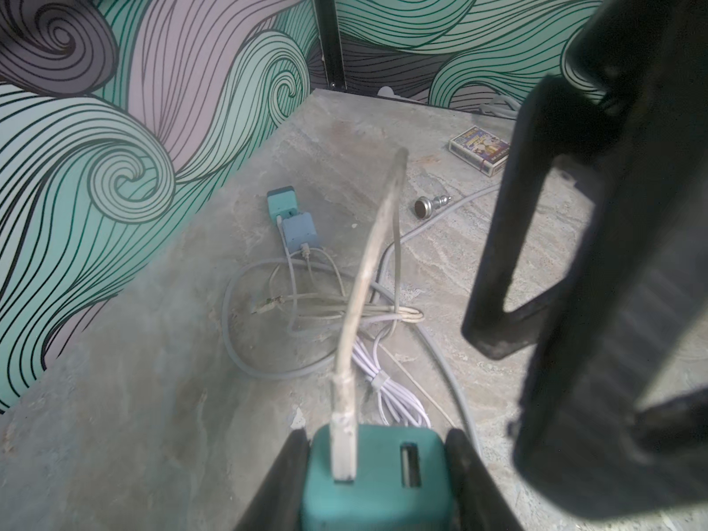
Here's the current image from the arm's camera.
What is the depth value of the teal charger near column 375, row 473 in m? Leave out the unit.

0.077

So how far away from us is the surface at column 292, row 56 in this picture in m? Leave out the unit.

0.588

Camera-to-surface at column 251, row 55 range in m? Leave out the unit.

0.514

The surface at column 127, row 94 — depth in m? Leave out the unit.

0.384

